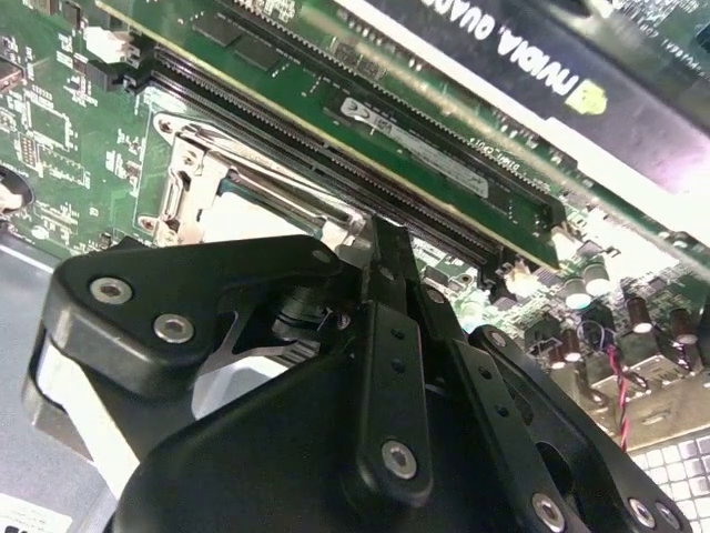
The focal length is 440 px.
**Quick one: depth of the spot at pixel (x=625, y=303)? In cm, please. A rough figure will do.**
~17 centimetres

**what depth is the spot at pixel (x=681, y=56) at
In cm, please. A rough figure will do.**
~11 centimetres

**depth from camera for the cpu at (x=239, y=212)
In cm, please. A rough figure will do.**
~17 centimetres

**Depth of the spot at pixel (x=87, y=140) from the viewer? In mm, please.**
~174 millimetres

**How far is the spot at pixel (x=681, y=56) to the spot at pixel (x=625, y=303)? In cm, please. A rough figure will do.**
~9 centimetres

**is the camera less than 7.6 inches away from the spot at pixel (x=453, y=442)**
yes

